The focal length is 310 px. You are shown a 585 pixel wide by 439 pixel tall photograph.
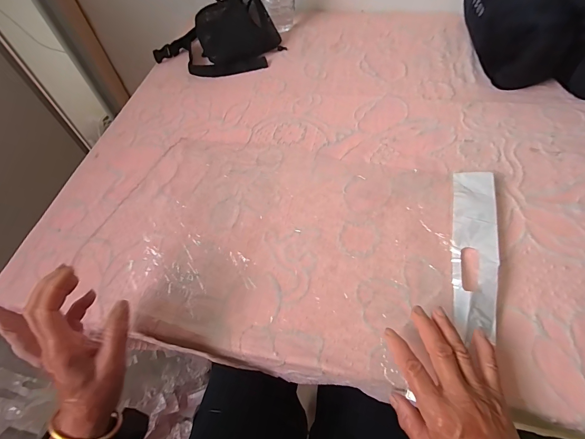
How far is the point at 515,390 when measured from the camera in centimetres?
31.4

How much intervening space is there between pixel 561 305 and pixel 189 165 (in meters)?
0.52

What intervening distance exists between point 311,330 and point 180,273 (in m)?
0.17

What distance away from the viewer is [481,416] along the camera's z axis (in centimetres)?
26.1

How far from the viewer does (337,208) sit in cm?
44.2

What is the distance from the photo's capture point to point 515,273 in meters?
0.38

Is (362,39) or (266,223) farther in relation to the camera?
(362,39)

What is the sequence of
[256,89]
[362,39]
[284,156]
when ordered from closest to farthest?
1. [284,156]
2. [256,89]
3. [362,39]

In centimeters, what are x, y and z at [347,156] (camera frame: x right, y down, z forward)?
(8.6, -9.9, 49.7)

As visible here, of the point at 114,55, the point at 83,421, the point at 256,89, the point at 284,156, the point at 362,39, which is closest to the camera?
the point at 83,421

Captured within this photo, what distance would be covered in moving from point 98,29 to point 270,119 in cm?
76.3

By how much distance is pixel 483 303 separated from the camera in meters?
0.34

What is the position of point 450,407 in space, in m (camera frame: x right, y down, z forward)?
(0.132, 0.158, 0.266)

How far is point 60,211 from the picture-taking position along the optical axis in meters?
0.46

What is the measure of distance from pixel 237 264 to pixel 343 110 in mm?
341

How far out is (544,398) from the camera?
30.7 cm

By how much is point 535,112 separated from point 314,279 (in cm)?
46.7

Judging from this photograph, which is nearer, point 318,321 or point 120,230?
point 318,321

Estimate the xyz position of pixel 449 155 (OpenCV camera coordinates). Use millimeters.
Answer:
(240, -99, 485)

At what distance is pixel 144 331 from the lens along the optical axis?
0.37 meters

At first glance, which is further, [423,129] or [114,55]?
[114,55]

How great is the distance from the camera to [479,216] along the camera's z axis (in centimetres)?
40.6

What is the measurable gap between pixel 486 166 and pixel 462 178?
0.05m
